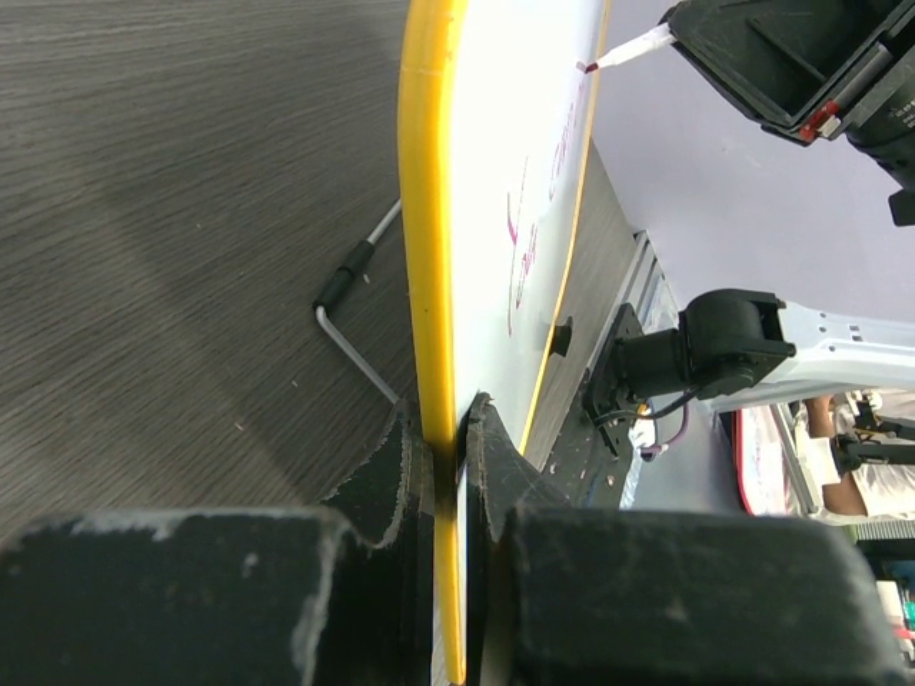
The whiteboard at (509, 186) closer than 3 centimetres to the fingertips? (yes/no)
no
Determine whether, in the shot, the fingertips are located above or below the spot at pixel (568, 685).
above
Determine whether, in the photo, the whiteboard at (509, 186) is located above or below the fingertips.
above
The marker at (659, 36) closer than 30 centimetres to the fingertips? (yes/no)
yes
